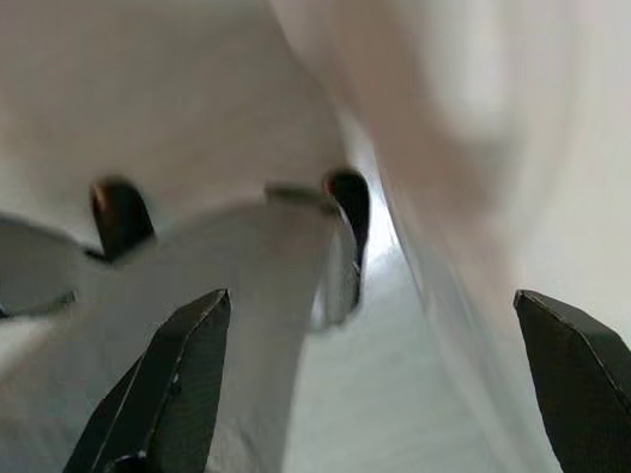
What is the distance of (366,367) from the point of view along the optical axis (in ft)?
2.140

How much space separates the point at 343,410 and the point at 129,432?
64.5 cm

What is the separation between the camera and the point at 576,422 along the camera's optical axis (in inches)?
3.29

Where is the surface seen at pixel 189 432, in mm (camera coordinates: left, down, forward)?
(21, 33, 83)

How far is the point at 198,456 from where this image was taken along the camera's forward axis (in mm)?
86

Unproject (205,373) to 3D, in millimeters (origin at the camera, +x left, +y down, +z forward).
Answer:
(21, 26, 92)

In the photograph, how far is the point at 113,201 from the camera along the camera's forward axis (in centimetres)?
64.6

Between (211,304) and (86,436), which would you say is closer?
(86,436)

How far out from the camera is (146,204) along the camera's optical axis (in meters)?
0.645

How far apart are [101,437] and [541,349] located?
3.27 inches

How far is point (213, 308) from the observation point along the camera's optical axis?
0.324 ft

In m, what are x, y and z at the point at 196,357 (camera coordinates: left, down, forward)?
(0.021, 0.022, 0.088)

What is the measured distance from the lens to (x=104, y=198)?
2.129 feet

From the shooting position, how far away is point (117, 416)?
0.073 m

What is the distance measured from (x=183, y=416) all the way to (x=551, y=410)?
0.229 ft

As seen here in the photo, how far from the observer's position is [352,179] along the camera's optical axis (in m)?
0.594

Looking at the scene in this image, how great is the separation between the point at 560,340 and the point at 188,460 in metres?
0.071

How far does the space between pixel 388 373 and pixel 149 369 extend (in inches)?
24.08

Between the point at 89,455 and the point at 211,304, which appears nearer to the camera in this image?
the point at 89,455
